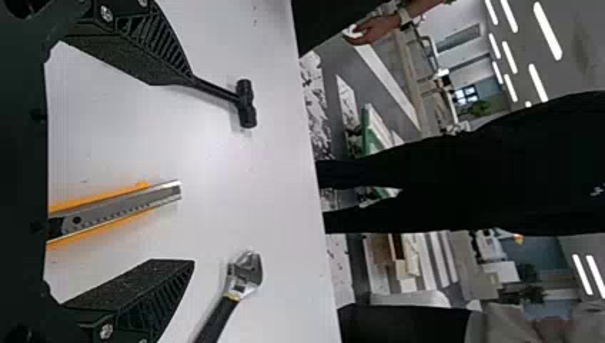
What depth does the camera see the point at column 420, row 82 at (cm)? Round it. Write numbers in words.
seven hundred nineteen centimetres
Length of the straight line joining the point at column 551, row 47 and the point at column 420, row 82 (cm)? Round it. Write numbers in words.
two hundred forty-three centimetres
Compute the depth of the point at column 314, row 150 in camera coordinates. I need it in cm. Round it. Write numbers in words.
two hundred twenty-three centimetres
